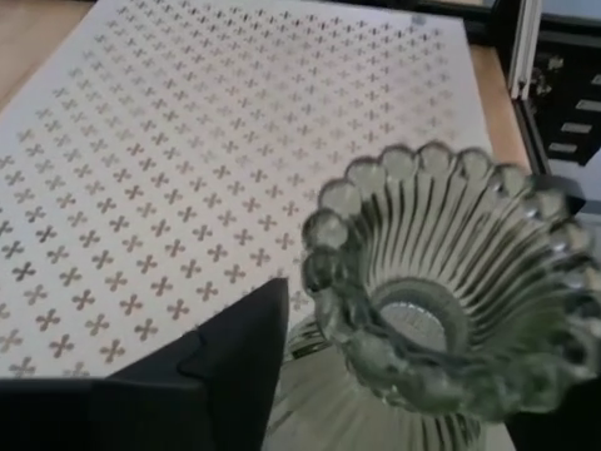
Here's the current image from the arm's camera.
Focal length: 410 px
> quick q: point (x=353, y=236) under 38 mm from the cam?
No.
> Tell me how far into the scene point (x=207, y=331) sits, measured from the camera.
It's 7.6 cm away.
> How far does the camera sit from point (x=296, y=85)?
It's 22.6 cm away.
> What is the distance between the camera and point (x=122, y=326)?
I'd estimate 14.4 cm.
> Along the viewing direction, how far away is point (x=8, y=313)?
Somewhere near 14.6 cm.
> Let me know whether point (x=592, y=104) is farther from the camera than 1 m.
No.
